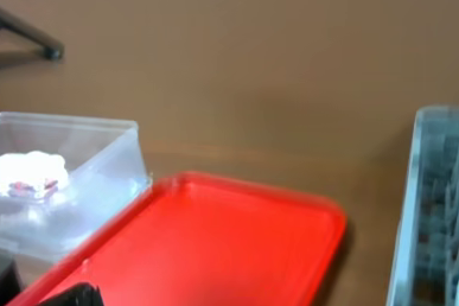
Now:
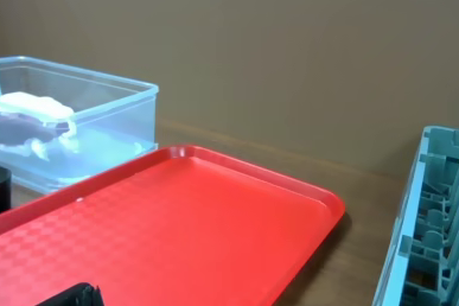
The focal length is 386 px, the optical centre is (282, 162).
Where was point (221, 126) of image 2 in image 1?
[212, 138]
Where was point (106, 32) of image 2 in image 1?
[77, 64]
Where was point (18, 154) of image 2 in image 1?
[19, 222]
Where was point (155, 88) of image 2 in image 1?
[135, 126]
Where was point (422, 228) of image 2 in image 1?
[427, 229]
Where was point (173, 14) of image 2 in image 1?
[138, 36]
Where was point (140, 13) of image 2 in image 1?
[105, 40]
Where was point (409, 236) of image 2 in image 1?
[404, 283]
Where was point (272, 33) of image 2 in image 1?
[241, 39]
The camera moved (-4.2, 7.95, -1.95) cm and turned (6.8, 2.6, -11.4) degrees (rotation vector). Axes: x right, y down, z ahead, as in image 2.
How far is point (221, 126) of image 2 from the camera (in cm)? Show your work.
Match in image 1: (212, 138)
Lens distortion: small
Without the rotation = (212, 138) rotated by (-6.8, -2.6, 11.4) degrees = (196, 168)
Parallax in y = 168 - 126 = 42 px
Pixels from centre = 168 - 162 = 6 px
Depth = (focal length × move down - pixels from centre × move ahead) / parallax = (386 × 7.95 - 6 × (-1.95)) / 42 = (3068.7 - (-11.7)) / 42 = 3080.4 / 42 = 73.3 cm
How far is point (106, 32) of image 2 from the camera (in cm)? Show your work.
Match in image 1: (77, 64)
Lens distortion: small
Without the rotation = (77, 64) rotated by (-6.8, -2.6, 11.4) degrees = (79, 70)
Parallax in y = 70 - 32 = 38 px
Pixels from centre = 70 - 162 = -92 px
Depth = (focal length × move down - pixels from centre × move ahead) / parallax = (386 × 7.95 - (-92) × (-1.95)) / 38 = (3068.7 - 179.4) / 38 = 2889.3 / 38 = 76.0 cm
